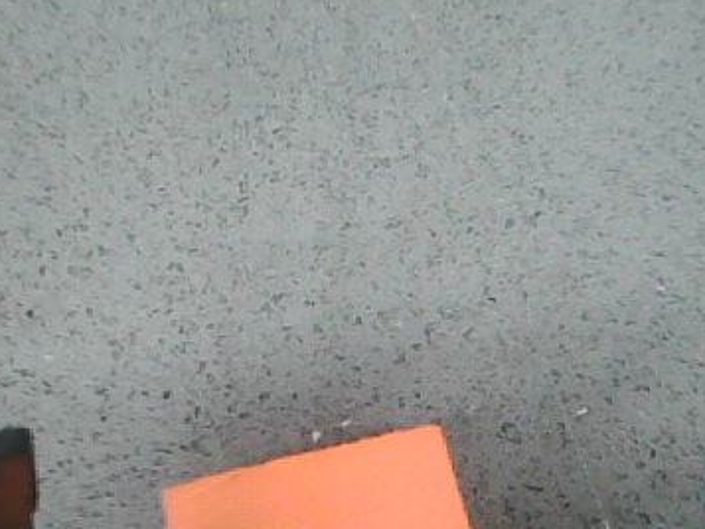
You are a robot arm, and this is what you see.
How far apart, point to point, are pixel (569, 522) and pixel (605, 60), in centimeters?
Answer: 16.7 cm
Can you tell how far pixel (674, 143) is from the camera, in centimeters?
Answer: 32.9 cm
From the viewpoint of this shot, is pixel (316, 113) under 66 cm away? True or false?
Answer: true
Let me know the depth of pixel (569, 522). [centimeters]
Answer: 26.3 cm
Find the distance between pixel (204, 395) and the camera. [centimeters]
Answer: 26.9 cm
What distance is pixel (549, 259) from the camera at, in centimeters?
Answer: 30.2 cm
